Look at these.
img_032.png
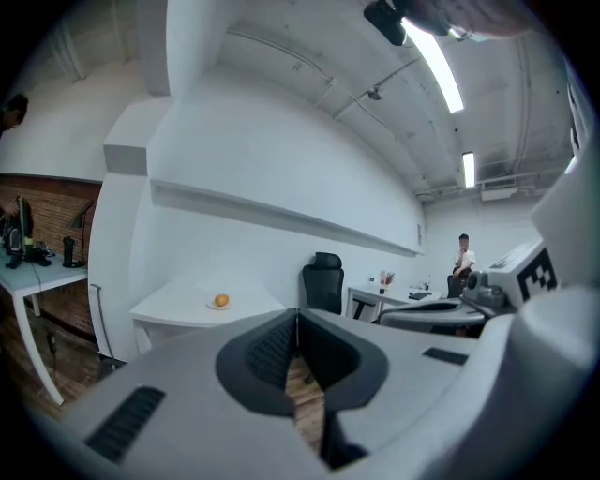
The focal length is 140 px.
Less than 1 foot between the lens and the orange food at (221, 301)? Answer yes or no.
No
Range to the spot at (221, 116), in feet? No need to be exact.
About 3 feet
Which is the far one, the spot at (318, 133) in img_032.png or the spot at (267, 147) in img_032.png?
The spot at (318, 133) in img_032.png
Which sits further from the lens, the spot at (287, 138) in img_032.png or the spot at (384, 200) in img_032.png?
The spot at (384, 200) in img_032.png
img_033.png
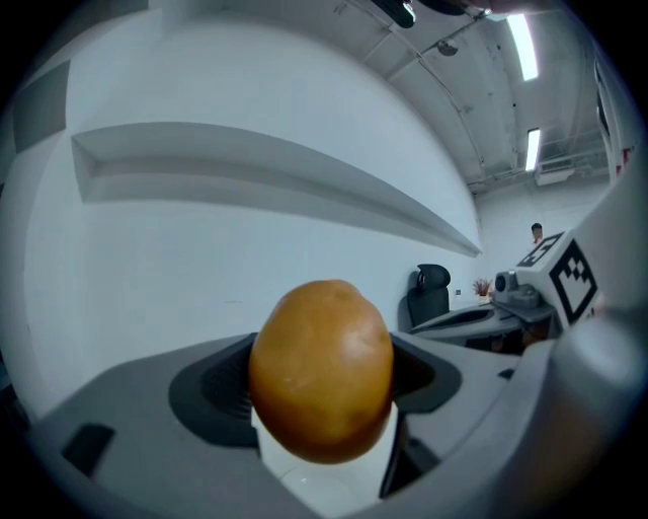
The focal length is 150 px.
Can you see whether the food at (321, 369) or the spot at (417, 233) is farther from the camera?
The spot at (417, 233)
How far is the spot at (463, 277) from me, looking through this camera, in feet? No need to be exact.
About 6 feet
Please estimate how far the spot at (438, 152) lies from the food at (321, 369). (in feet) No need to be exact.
About 8 feet
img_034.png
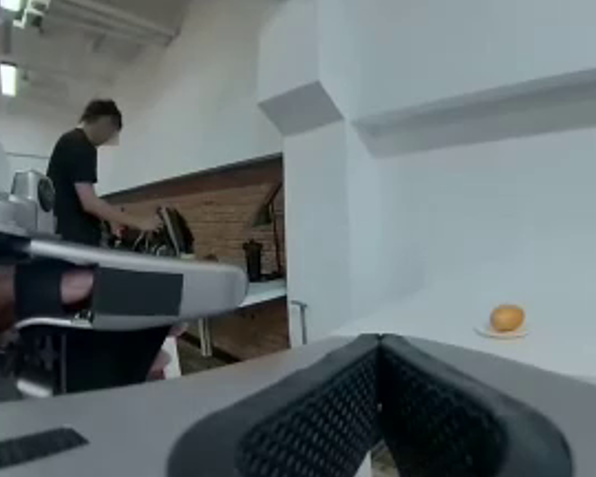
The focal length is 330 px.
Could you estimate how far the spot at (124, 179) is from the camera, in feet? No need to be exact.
About 12 feet
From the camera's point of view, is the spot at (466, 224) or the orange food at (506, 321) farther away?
The spot at (466, 224)
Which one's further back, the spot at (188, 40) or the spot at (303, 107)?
The spot at (188, 40)
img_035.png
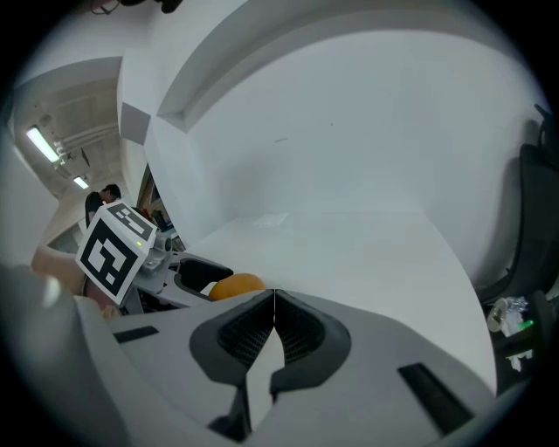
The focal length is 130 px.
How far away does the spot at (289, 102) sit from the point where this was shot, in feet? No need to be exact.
About 1 foot
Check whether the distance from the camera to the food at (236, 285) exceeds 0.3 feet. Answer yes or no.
Yes
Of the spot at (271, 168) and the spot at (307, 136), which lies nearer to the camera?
The spot at (307, 136)
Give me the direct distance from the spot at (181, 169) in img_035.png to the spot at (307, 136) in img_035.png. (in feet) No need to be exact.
About 2 feet
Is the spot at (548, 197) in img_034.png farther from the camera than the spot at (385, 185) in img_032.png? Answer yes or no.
No
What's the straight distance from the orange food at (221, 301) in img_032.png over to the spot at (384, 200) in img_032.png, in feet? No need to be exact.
About 9 feet
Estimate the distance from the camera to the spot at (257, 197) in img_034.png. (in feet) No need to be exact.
About 7 feet
